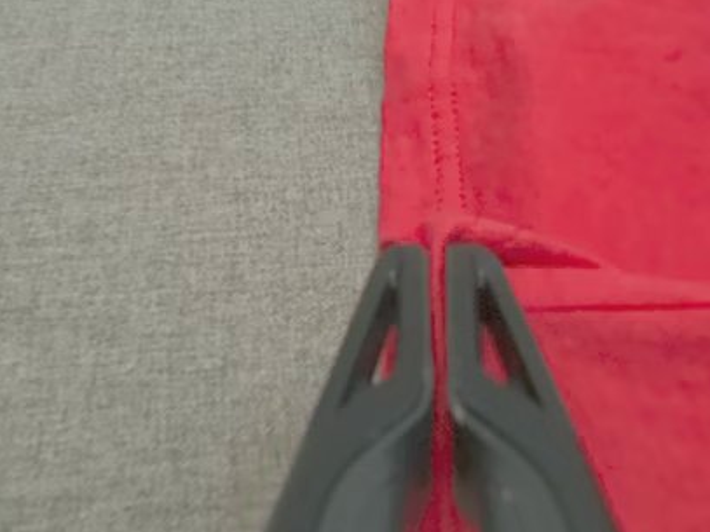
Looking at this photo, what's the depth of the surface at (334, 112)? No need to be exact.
19 cm
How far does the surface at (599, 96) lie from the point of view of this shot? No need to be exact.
17 cm
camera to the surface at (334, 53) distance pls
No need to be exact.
21 cm
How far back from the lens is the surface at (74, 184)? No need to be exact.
18 cm
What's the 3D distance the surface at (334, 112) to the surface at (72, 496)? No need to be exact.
9 cm
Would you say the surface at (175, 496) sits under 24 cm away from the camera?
yes
